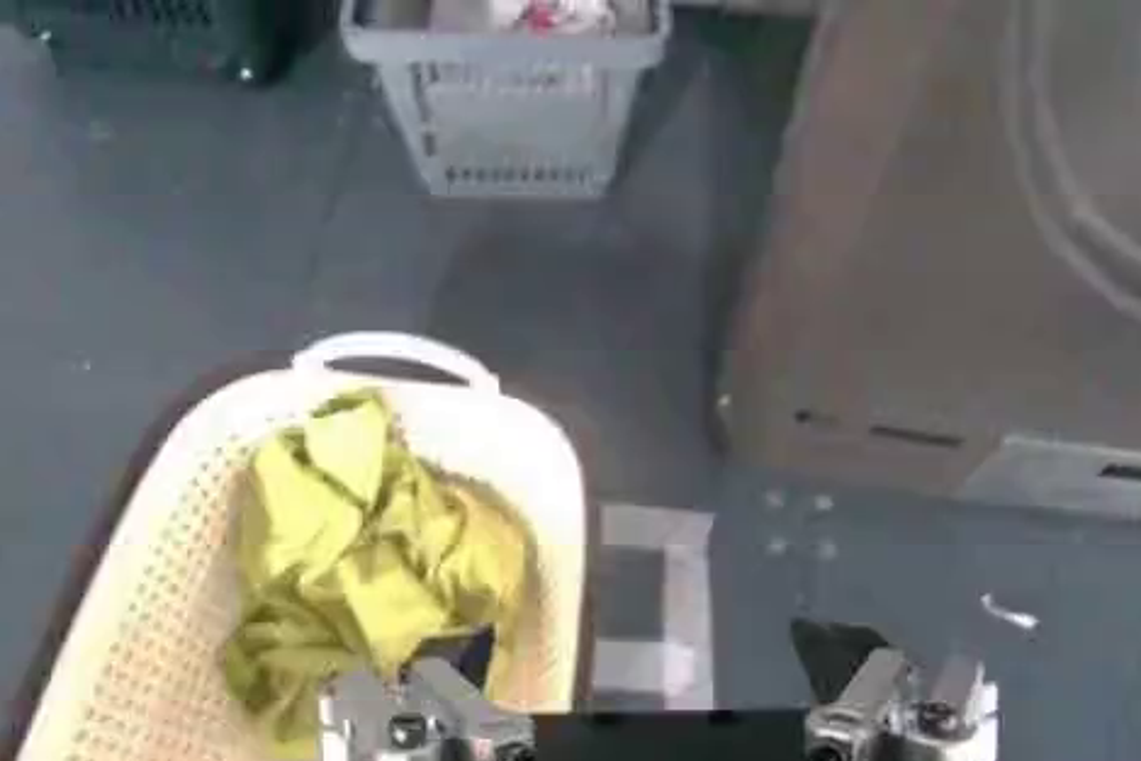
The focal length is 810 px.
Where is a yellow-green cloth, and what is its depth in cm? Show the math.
Pixel: (385, 560)
Edge pixels: (242, 609), (508, 507)
Apparent span = √((508 - 242)² + (609 - 507)²) = 285 px
Actual span ≈ 20.2 cm
Depth = focal length × actual span / apparent span = 810 × 20.2 / 285 = 57.4 cm
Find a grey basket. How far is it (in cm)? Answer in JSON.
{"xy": [509, 100], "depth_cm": 75.5}
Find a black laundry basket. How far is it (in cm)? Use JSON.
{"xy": [229, 37], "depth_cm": 85.8}
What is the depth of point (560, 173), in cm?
85.0
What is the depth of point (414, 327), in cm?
80.0
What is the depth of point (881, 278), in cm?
51.7
